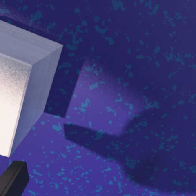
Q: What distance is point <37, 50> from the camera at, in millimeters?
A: approximately 96 mm
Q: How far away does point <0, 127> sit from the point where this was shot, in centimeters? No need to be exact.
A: approximately 9 cm
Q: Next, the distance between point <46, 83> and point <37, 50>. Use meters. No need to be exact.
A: approximately 0.02 m
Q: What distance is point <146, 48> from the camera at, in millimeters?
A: approximately 115 mm
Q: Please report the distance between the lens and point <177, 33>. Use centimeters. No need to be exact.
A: approximately 11 cm
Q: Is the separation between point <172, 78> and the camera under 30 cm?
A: yes
